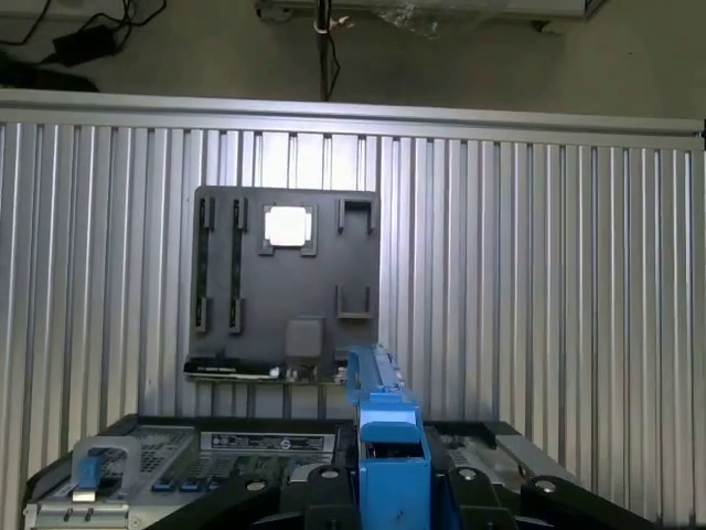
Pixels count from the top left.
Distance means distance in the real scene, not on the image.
What's the length of the vector from the point at (402,474) to the point at (649,92)? Answer in a sentence.

The estimated distance from the point at (649,92) to the point at (402,474) is 1743 mm.

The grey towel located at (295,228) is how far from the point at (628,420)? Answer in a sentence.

No grey towel in view, so I can't say.

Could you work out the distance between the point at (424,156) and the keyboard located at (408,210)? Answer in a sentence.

I can't answer that: there isn't a keyboard in the photo.

Find the small square silver chip and give the pixel.

(288,226)

